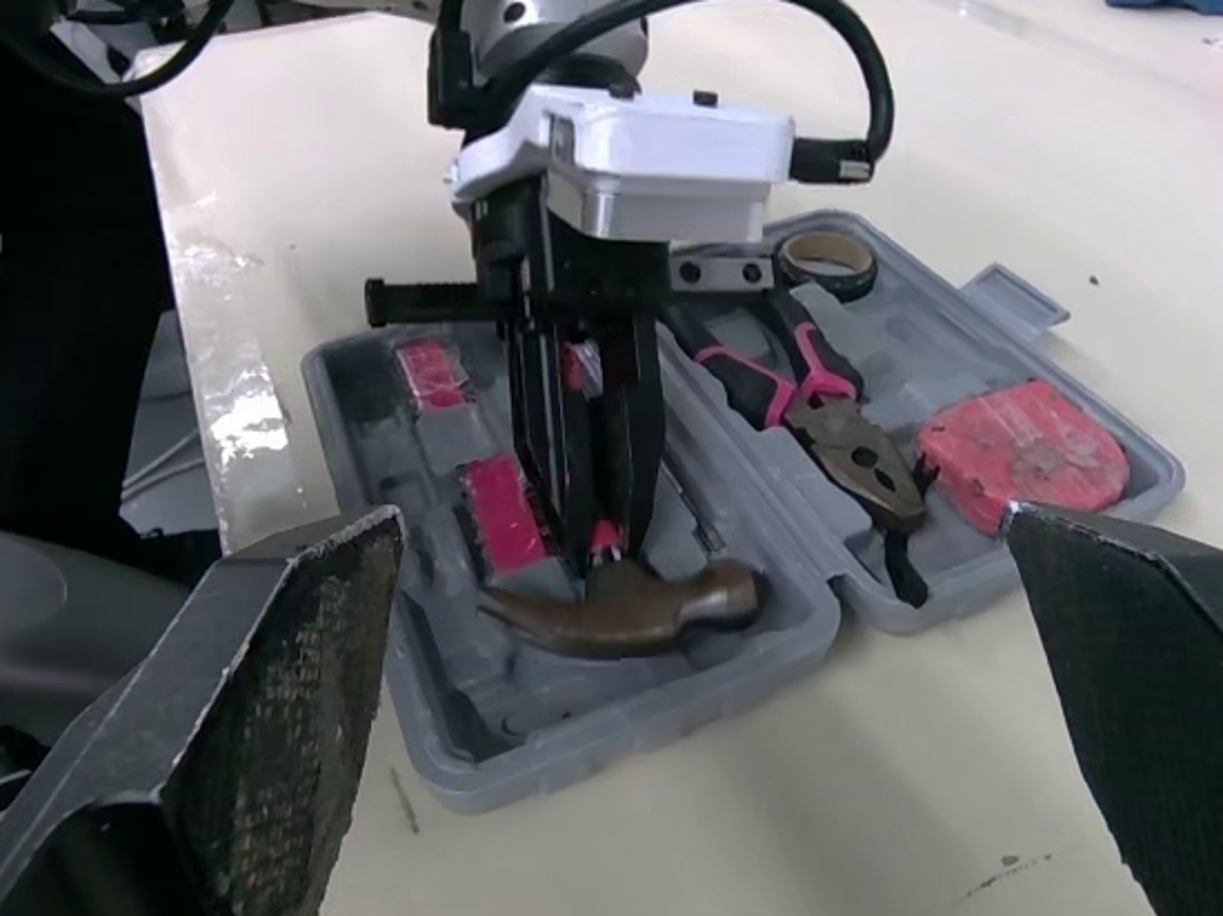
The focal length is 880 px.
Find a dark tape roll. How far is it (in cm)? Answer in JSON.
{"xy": [826, 259], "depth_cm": 37.1}
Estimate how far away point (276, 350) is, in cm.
37.2
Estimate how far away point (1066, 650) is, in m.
0.090
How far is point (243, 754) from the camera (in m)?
0.063
